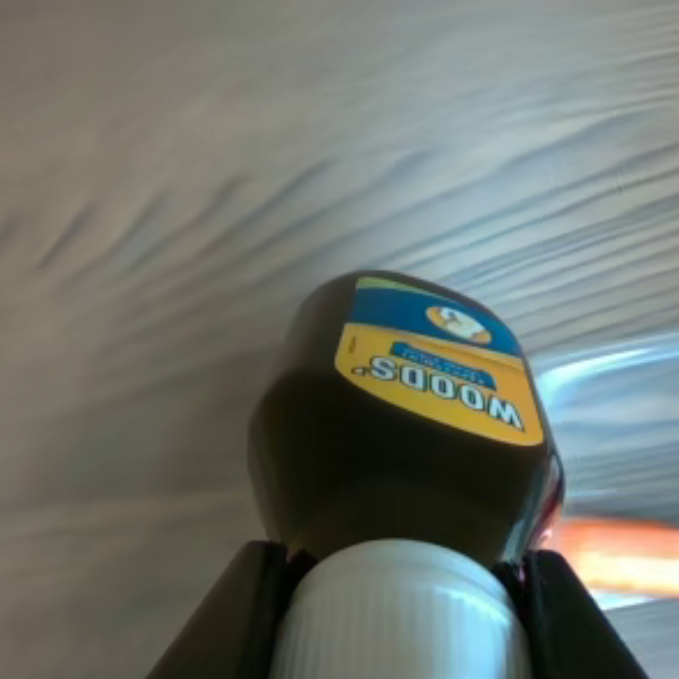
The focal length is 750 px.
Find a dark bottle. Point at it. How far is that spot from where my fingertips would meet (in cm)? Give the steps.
Where the fingertips would meet: pixel (391, 585), depth ≈ 9.5 cm
Dark bottle: pixel (403, 444), depth ≈ 10.7 cm
Forward = object depth − fingertip depth = 10.7 − 9.5 = 1.2 cm
Right of the fingertips ≈ 0.2 cm
Down from the fingertips ≈ -1.6 cm
Total distance = √(forward² + right² + down²) = √(1.2² + 0.2² + (-1.6)²) = 2.0 cm
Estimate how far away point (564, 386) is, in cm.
31.7
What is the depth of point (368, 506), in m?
0.095
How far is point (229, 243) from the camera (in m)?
0.309
